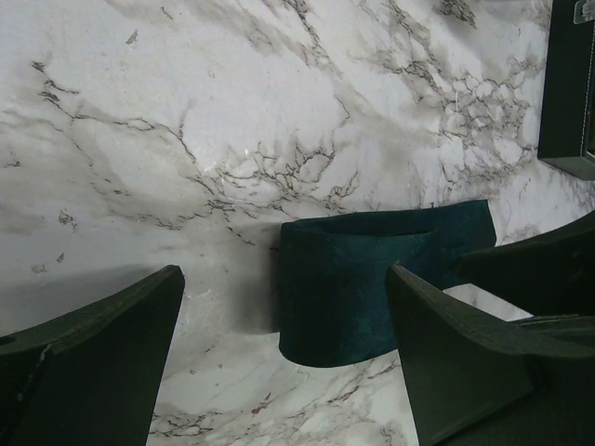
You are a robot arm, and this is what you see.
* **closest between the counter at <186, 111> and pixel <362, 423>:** counter at <186, 111>
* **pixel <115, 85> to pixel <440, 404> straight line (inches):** 6.2
